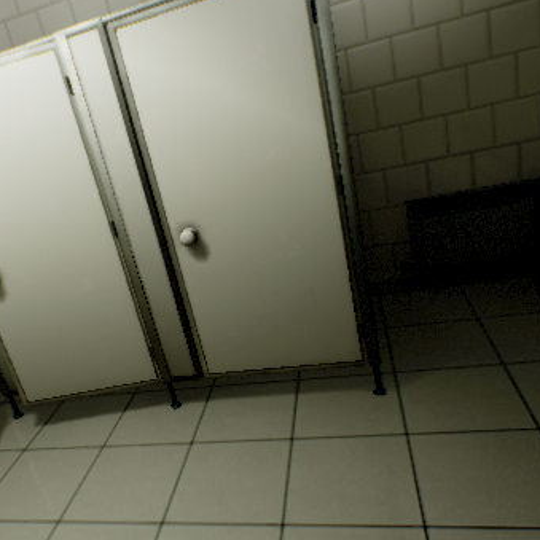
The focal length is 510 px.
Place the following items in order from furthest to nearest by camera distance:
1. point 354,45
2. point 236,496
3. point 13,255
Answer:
point 354,45
point 13,255
point 236,496

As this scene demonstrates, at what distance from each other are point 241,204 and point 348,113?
1.31 meters

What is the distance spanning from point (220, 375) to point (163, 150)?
1.19 metres

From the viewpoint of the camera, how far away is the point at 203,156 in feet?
7.49

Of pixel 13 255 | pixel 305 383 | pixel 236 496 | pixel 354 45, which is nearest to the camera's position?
pixel 236 496

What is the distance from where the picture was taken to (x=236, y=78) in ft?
7.07

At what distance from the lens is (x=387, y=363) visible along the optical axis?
9.44 ft

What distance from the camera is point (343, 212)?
231 centimetres

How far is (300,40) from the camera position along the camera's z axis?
82.0 inches

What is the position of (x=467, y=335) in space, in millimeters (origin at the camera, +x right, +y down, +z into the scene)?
(1057, 368, 3021)

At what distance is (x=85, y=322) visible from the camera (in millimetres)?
2600

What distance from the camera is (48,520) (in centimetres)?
212

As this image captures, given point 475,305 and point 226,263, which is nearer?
point 226,263

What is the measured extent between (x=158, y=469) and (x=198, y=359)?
0.60 metres

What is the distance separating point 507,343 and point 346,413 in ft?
3.20

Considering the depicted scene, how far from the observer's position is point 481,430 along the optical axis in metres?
2.28

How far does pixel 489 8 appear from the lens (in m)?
3.06

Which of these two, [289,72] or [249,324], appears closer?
[289,72]

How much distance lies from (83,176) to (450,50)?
2.19m

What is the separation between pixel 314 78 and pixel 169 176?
0.74 m

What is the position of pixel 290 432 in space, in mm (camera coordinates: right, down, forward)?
(81, 779, 2455)

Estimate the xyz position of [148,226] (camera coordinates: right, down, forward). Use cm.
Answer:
(-60, -21, 243)

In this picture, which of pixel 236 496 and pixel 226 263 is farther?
pixel 226 263
